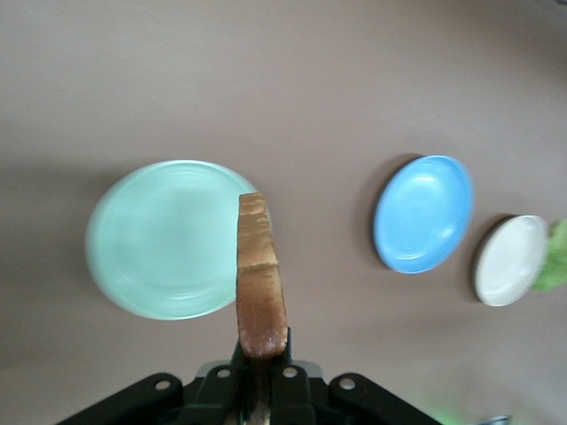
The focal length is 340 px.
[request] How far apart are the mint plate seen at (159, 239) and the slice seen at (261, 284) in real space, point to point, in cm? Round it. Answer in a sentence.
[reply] The distance of the mint plate seen at (159, 239) from the slice seen at (261, 284) is about 31 centimetres.
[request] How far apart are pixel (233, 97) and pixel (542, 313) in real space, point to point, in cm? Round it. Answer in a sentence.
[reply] The distance of pixel (233, 97) from pixel (542, 313) is about 90 centimetres.
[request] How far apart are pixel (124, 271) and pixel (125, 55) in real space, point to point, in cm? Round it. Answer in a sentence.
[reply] The distance of pixel (124, 271) from pixel (125, 55) is about 24 centimetres.
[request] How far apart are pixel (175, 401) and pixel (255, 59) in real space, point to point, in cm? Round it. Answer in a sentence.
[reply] The distance of pixel (175, 401) from pixel (255, 59) is about 38 centimetres.
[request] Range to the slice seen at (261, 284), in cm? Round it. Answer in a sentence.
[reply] The z-distance from the camera to the slice seen at (261, 284) is 13 centimetres.
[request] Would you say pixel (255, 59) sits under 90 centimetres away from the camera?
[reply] Yes.
